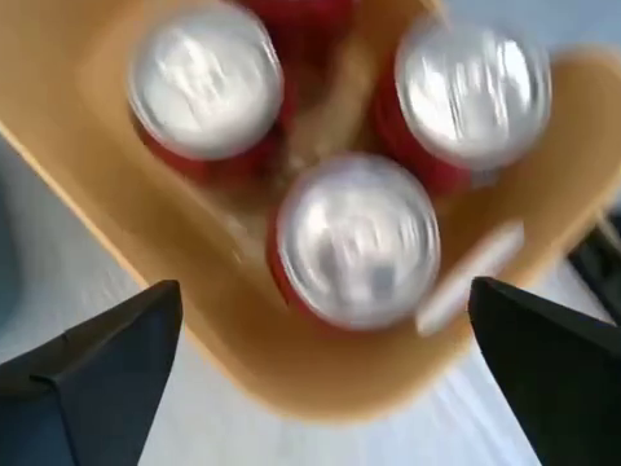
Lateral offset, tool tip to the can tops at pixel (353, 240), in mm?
13 mm to the right or so.
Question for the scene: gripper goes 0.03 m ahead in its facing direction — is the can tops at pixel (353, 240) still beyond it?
Yes.
